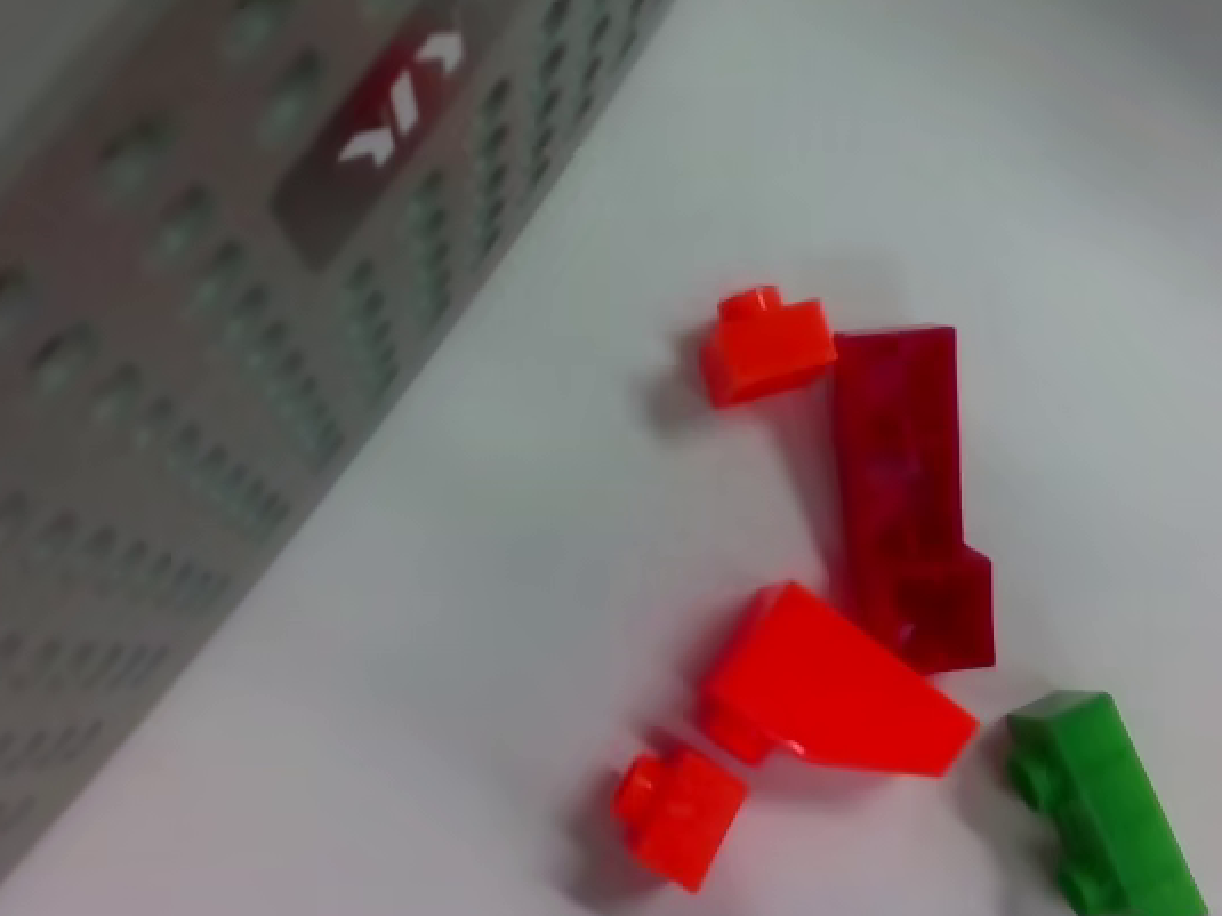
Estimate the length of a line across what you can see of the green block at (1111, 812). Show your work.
True span ≈ 1.5 cm
Endpoints: (1055, 838), (1155, 793)
Apparent span = √((1155 − 1055)² + (838 − 793)²) = 110 px
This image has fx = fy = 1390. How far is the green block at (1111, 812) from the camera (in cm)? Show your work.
Depth = focal length × true span / apparent span = 1390 × 1.5 / 110 = 19.0 cm
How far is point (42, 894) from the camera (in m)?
0.184
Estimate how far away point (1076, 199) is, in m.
0.211
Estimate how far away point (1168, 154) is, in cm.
21.4
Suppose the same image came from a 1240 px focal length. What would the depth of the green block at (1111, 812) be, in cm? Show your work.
Depth = focal length × true span / apparent span = 1240 × 1.5 / 110 = 16.9 cm
